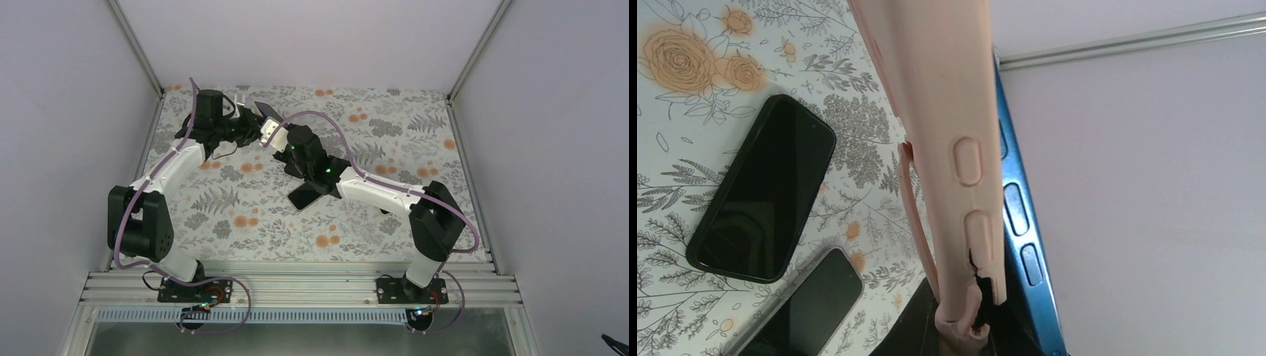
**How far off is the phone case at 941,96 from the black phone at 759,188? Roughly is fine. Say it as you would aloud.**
twenty-six centimetres

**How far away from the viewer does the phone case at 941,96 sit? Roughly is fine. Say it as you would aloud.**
five centimetres

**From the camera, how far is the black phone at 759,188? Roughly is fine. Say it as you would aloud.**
twenty-six centimetres

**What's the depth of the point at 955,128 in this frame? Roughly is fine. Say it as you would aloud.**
five centimetres

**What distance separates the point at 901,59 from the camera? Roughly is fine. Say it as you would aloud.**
four centimetres

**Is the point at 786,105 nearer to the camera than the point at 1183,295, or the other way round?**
the point at 786,105

